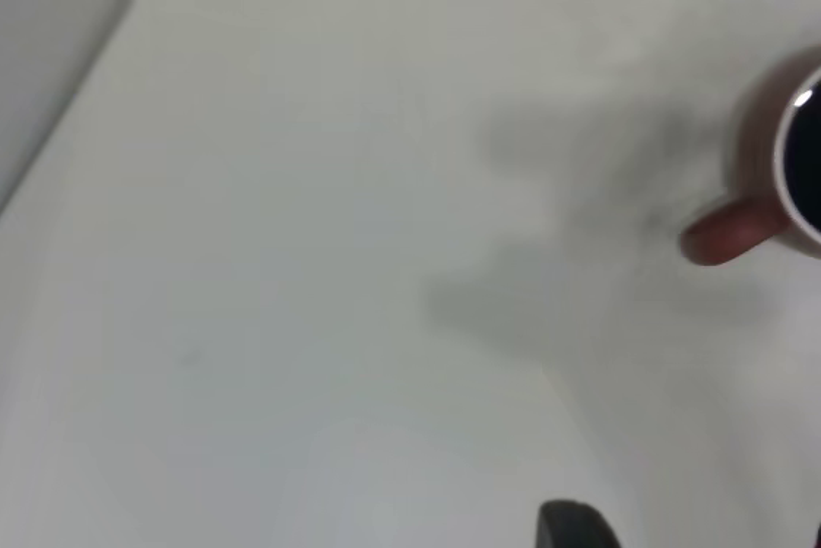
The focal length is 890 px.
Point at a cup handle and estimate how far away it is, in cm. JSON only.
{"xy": [744, 222], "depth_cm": 38.0}
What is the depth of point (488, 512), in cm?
51.6
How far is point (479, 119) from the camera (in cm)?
46.7
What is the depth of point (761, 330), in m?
0.453
